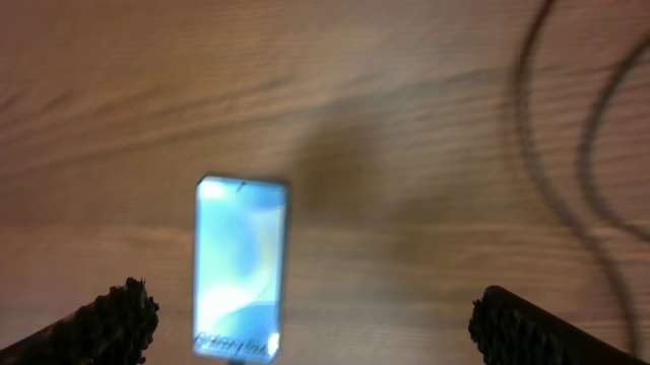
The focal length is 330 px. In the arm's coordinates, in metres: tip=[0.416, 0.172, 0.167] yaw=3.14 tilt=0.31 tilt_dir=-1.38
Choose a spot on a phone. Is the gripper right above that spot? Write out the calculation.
Phone: pixel (242, 206)
Spot straight below the gripper: (336, 198)
Error right in the image: about -0.075 m
Error up in the image: about -0.006 m
Image right, in the arm's axes = (cos(yaw), sin(yaw)) = (cos(3.14), sin(3.14)) = (-1.000, 0.002)
Image up, in the arm's axes = (-sin(yaw), cos(yaw)) = (-0.002, -1.000)
Move = error right * image right + error up * image up = -0.075 * (-1.000, 0.002) + (-0.006) * (-0.002, -1.000) = (0.075, 0.006) m
Target = tip + move = (0.416, 0.172) + (0.075, 0.006) = (0.491, 0.178) m
Distance to move = sqrt(0.075^2 + 0.006^2) = 0.075 m
Lined up (within 0.02 m)? 0.075 >= 0.02, so no
